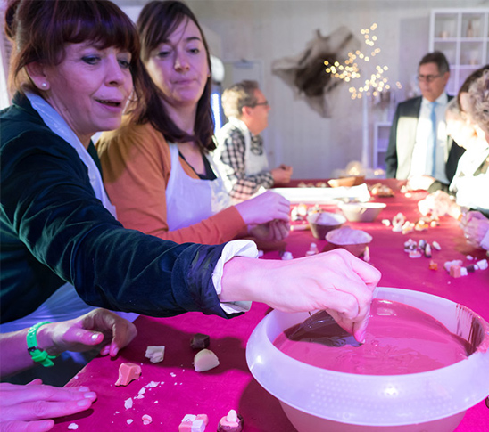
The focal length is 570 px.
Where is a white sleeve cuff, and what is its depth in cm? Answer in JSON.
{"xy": [219, 270], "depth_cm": 81.3}
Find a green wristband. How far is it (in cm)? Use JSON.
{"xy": [36, 349], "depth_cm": 99.4}
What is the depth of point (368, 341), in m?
0.85
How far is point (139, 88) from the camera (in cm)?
133.5
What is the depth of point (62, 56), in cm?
107.1
